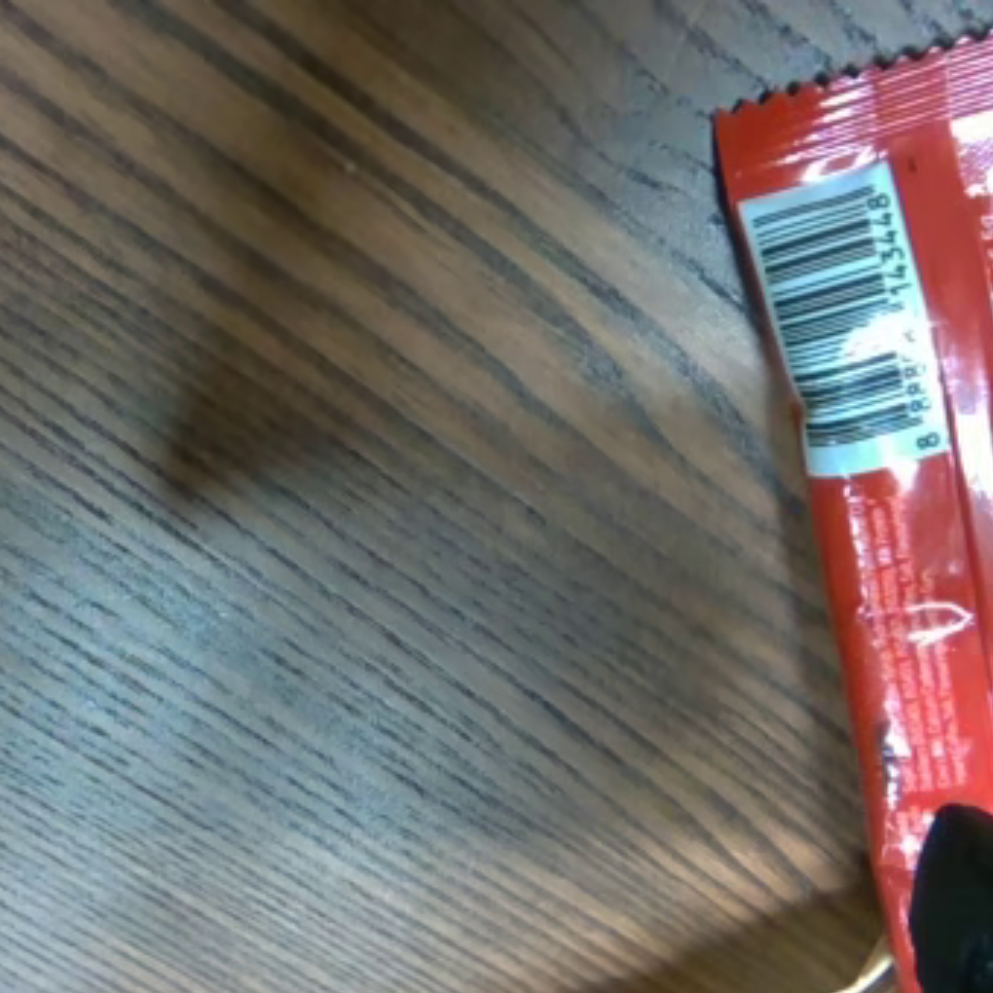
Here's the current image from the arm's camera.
TCP correction for the white barcode near (842, 293): right by 50 millimeters / up by 50 millimeters
the red stick packet near (895, 170) lateral offset from jaws: right by 54 millimeters
the white barcode near (842, 293) offset from the jaw tips along pointing direction: 35 millimeters
remaining stroke from the gripper tips to the red stick packet near (895, 170): 36 millimeters
vertical fingertip jog to the red stick packet near (895, 170) in wrist frame: up by 62 millimeters
